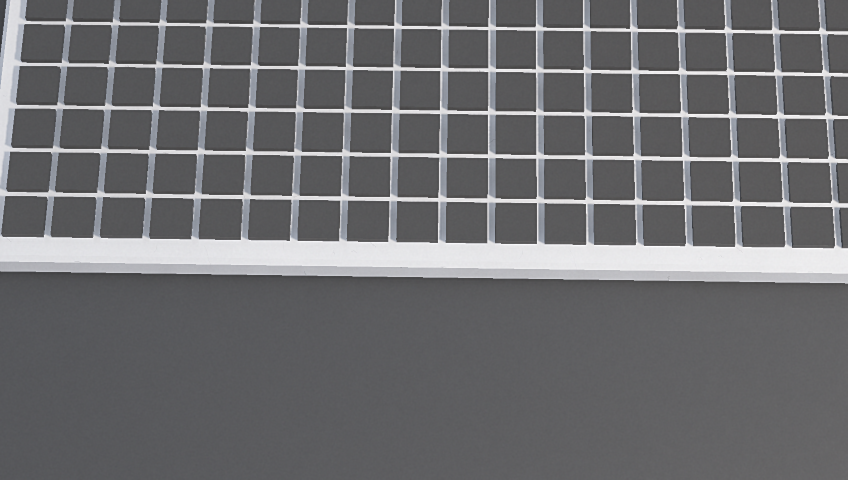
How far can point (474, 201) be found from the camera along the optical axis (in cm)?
76.8

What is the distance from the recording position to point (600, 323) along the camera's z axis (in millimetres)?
762

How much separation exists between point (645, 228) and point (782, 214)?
0.053 meters

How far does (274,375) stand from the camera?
75.5 cm

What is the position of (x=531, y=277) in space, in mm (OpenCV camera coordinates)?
(42, 15, 767)

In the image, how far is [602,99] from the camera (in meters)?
0.782

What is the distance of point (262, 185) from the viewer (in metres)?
0.768

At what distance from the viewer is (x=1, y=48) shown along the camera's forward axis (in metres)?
0.798

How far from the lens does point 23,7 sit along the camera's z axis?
31.61 inches

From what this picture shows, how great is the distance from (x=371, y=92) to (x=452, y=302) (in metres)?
0.090

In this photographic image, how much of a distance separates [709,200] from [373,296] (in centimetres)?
13.5

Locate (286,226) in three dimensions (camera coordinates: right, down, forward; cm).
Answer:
(-5.3, -0.5, 76.1)

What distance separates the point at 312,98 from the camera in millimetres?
782

